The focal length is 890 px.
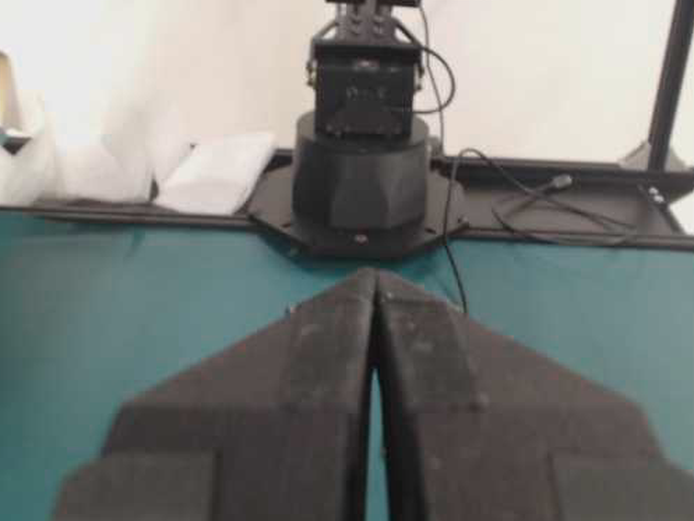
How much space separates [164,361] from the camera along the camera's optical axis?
0.599 meters

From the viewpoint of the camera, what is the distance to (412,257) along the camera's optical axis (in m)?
0.725

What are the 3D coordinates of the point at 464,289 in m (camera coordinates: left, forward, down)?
(-0.091, 0.690, 0.023)

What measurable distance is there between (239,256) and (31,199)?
227mm

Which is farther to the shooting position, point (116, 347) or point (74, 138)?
point (74, 138)

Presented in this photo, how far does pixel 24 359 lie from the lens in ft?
1.954

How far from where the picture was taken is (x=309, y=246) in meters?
0.707

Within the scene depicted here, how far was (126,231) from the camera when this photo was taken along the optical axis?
74.4 centimetres

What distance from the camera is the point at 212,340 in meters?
0.619

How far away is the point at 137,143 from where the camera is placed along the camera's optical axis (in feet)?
2.788

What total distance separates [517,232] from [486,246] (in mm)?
35

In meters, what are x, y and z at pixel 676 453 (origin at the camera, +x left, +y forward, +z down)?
(-0.201, 0.544, 0.117)

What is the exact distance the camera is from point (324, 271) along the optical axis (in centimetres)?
69.9

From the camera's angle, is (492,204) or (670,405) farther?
(492,204)

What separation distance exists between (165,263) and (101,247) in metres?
0.059

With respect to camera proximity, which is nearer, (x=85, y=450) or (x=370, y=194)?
(x=85, y=450)

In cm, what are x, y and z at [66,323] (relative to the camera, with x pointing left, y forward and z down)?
(19.9, 63.2, 4.5)

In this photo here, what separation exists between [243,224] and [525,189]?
26.9cm

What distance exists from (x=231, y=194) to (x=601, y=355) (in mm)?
356

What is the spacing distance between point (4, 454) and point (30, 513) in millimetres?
51

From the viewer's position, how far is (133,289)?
0.670 meters
